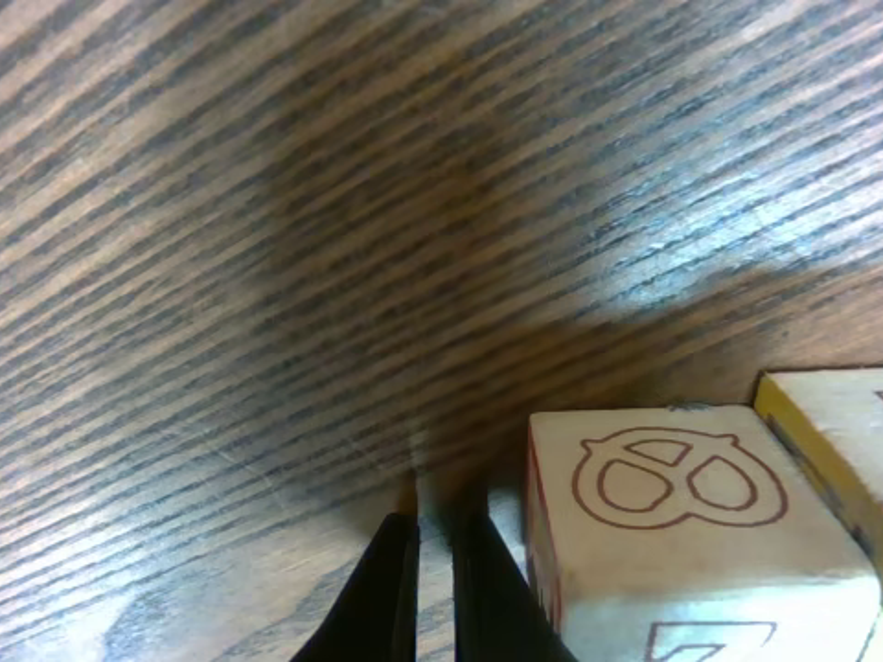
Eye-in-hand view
Prompt: Check the length of the red-line drawing seen at [631, 447].
a. 0.9in b. 1.9in
Response: a

